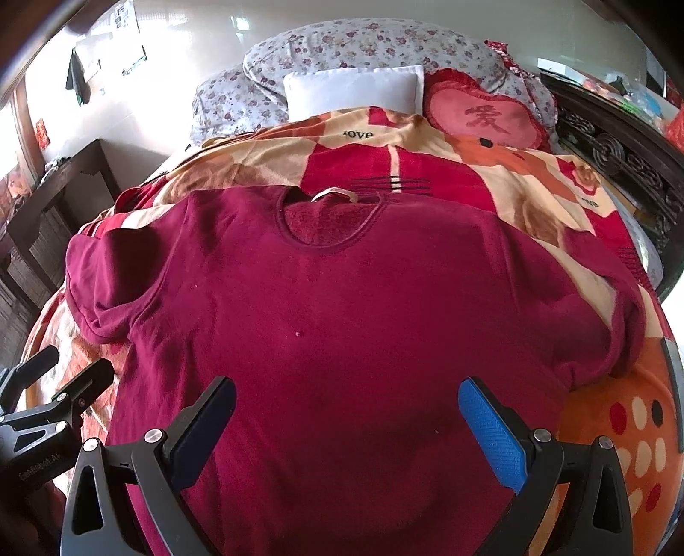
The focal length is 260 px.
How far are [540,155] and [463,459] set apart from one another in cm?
64.7

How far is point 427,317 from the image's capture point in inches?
6.72

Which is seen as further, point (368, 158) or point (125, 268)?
point (368, 158)

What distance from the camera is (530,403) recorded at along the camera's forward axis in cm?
13.2

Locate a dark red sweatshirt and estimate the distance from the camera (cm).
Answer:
(342,308), 18.4 cm

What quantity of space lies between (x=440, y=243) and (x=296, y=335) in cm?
12.8

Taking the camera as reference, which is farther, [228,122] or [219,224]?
[228,122]

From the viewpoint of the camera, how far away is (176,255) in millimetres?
219

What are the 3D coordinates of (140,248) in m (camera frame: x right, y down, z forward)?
(-0.222, -0.060, 0.220)

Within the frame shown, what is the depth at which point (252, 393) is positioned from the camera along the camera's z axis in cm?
16.6

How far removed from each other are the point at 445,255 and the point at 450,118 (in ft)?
2.120

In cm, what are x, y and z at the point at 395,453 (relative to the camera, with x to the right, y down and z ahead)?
(3.0, 8.7, 13.5)

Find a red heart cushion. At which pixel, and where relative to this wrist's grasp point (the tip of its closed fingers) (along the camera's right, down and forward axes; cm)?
[483, 116], offset (38.8, -56.0, 39.1)

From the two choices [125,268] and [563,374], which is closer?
[563,374]

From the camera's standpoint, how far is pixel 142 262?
222 millimetres

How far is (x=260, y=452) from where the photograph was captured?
0.141 meters

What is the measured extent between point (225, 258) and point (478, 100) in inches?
32.06

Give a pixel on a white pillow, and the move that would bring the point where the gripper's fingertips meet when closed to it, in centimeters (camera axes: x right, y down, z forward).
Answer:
[355, 90], offset (2.9, -59.8, 39.8)

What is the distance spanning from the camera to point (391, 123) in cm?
39.2

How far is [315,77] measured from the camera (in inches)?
21.38
